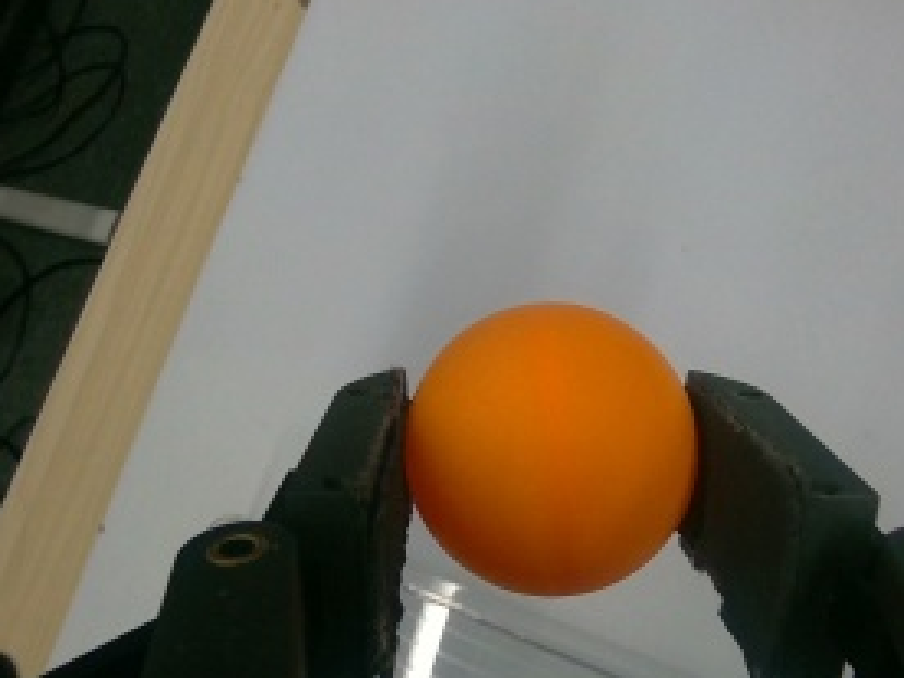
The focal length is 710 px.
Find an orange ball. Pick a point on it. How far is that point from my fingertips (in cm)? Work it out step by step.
Where the fingertips would meet: at (545, 430), depth ≈ 11.4 cm
Orange ball: at (548, 450), depth ≈ 7.9 cm
Forward = object depth − fingertip depth = 7.9 − 11.4 = -3.5 cm
Right of the fingertips ≈ -0.3 cm
Down from the fingertips ≈ 0.0 cm
Distance = √(forward² + right² + down²) = √((-3.5)² + (-0.3)² + 0.0²) = 3.5 cm
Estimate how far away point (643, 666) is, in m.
0.278
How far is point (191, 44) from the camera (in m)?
1.475
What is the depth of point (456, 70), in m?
0.379
